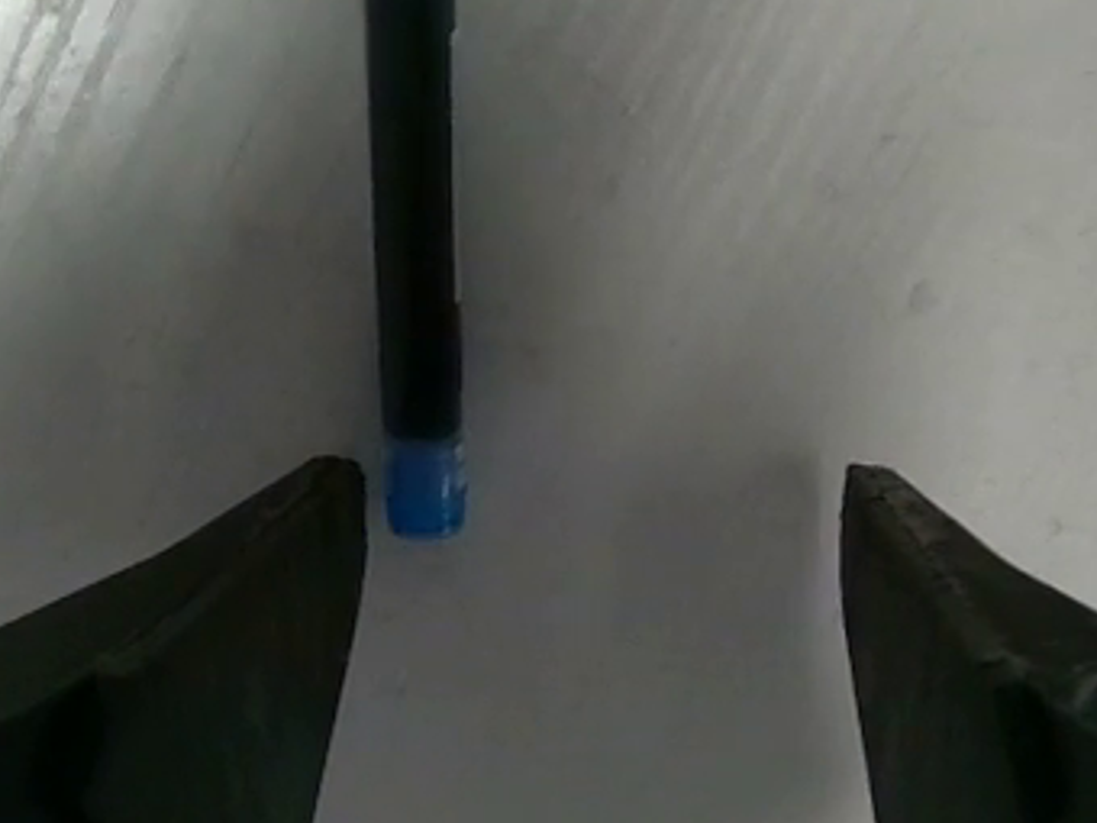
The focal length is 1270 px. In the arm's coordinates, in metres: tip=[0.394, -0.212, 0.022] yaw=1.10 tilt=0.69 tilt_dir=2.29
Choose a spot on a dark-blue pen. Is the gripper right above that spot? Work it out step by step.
Dark-blue pen: at (408, 50)
Where the gripper would land: (573, 463)
Offset right in the picture ≈ -0.018 m
Offset up in the picture ≈ 0.051 m
Picture right, in the arm's axes = (cos(yaw), sin(yaw)) = (cos(1.10), sin(1.10)) = (0.454, 0.891)
Picture up, in the arm's axes = (-sin(yaw), cos(yaw)) = (-0.891, 0.454)
Move = offset right × picture right + offset up × picture up = -0.018 × (0.454, 0.891) + 0.051 × (-0.891, 0.454) = (-0.054, 0.007) m
New position = tip + move = (0.394, -0.212) + (-0.054, 0.007) = (0.340, -0.205) m
Length of the move = √((-0.054)² + 0.007²) = 0.054 m
Lined up (within 0.02 m)? 0.054 ≥ 0.02, so no
